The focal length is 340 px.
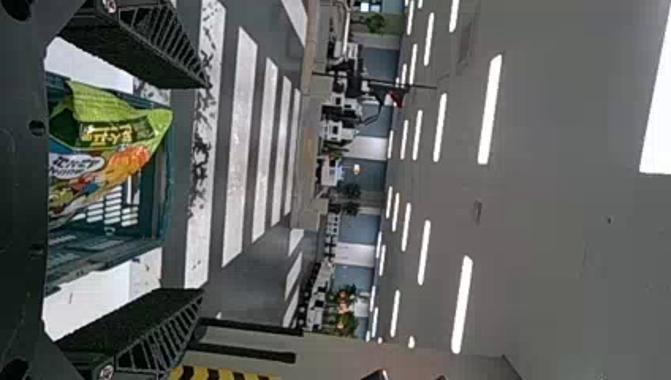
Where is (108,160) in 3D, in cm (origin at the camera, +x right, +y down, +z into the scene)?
(-25.2, -3.1, 37.7)

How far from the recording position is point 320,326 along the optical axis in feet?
31.073

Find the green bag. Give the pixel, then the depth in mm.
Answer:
(111,119), 360 mm

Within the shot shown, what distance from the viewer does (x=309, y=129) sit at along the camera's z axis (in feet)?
23.500

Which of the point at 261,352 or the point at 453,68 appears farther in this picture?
the point at 453,68

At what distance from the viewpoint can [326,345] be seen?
9.883 feet

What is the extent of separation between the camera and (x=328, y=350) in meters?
2.939

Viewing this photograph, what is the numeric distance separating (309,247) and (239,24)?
8.106 metres

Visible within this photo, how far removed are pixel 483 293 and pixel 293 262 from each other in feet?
15.572

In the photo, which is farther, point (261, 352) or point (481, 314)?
point (481, 314)

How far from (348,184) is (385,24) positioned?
6515 millimetres

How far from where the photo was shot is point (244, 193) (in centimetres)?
372.4

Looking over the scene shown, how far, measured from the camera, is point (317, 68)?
660.3 centimetres

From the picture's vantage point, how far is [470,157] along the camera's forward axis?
180.99 inches

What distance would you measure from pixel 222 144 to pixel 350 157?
11.294 meters

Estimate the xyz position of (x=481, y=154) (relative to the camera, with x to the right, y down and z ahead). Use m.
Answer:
(1.763, -0.411, 4.130)

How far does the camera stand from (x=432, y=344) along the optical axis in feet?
17.430

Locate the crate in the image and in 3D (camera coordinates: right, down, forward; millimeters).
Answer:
(168, 198), at (-241, 15, 492)

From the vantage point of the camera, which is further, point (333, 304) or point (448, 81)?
point (333, 304)
